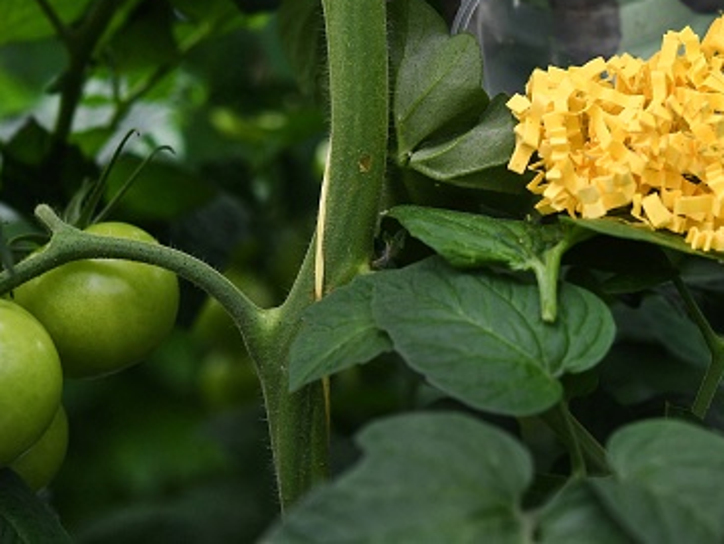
3D dist the pile of yellow flakes near x=682, y=136 to the green tomato near x=104, y=308 - 18.1 cm.
estimated depth of the green tomato near x=104, y=308 - 60.8 cm.
the pile of yellow flakes camera distance - 56.2 cm.
